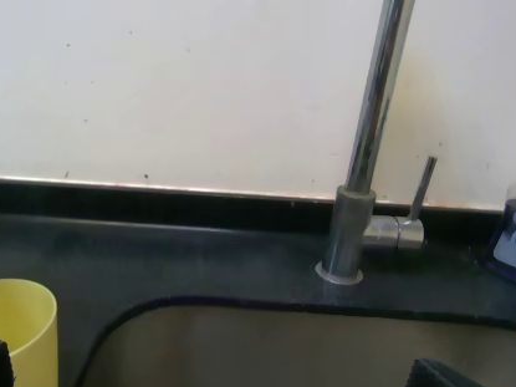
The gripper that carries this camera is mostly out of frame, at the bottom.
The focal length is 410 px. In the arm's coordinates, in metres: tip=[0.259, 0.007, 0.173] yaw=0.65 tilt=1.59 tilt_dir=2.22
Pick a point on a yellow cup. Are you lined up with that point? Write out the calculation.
Yellow cup: pixel (4, 310)
Going straight down, the gripper lands: below the picture
Error right in the picture ≈ -0.136 m
Error up in the picture ≈ 0.136 m
Picture right, in the arm's axes = (cos(yaw), sin(yaw)) = (cos(0.65), sin(0.65)) = (0.796, 0.605)
Picture up, in the arm's axes = (-sin(yaw), cos(yaw)) = (-0.605, 0.796)
Move = error right × picture right + error up × picture up = -0.136 × (0.796, 0.605) + 0.136 × (-0.605, 0.796) = (-0.191, 0.026) m
Goal = tip + move = (0.259, 0.007) + (-0.191, 0.026) = (0.068, 0.033) m
Distance to move = √((-0.191)² + 0.026²) = 0.193 m
Lined up (within 0.02 m)? 0.193 ≥ 0.02, so no
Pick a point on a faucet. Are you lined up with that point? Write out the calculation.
Faucet: pixel (357, 229)
Going straight down, the gripper lands: below the picture
Error right in the picture ≈ 0.138 m
Error up in the picture ≈ 0.282 m
Picture right, in the arm's axes = (cos(yaw), sin(yaw)) = (cos(0.65), sin(0.65)) = (0.796, 0.605)
Picture up, in the arm's axes = (-sin(yaw), cos(yaw)) = (-0.605, 0.796)
Move = error right × picture right + error up × picture up = 0.138 × (0.796, 0.605) + 0.282 × (-0.605, 0.796) = (-0.061, 0.308) m
Goal = tip + move = (0.259, 0.007) + (-0.061, 0.308) = (0.198, 0.315) m
Distance to move = √((-0.061)² + 0.308²) = 0.314 m
Lined up (within 0.02 m)? 0.314 ≥ 0.02, so no
